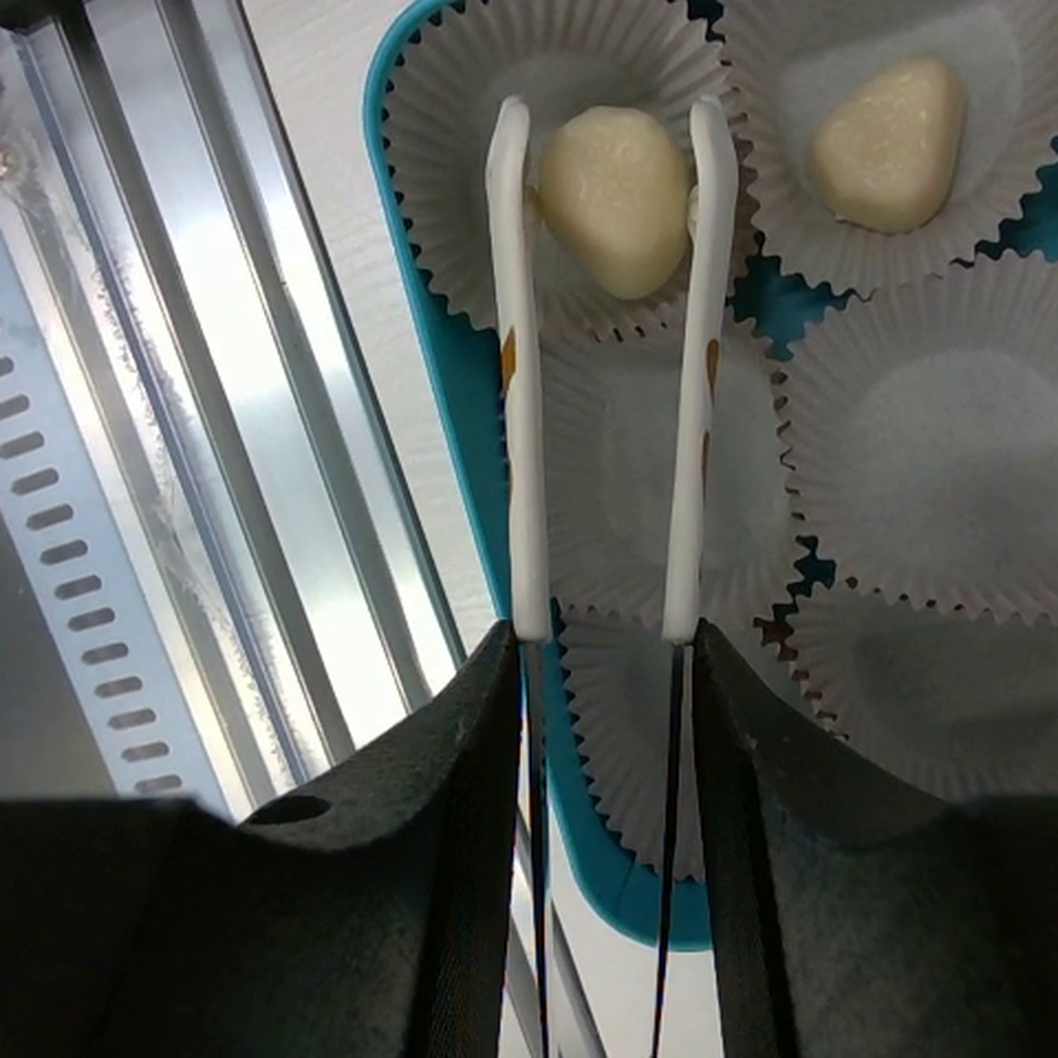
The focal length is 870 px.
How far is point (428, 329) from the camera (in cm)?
16.0
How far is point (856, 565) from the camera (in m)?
0.167
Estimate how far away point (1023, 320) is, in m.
0.160
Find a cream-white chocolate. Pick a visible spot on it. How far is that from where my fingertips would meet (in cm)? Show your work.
Where the fingertips would meet: at (608, 652), depth ≈ 14.9 cm
Cream-white chocolate: at (884, 148), depth ≈ 16.4 cm
Forward = object depth − fingertip depth = 16.4 − 14.9 = 1.5 cm
Right of the fingertips ≈ 5.3 cm
Down from the fingertips ≈ -9.4 cm
Distance = √(forward² + right² + down²) = √(1.5² + 5.3² + (-9.4)²) = 10.9 cm
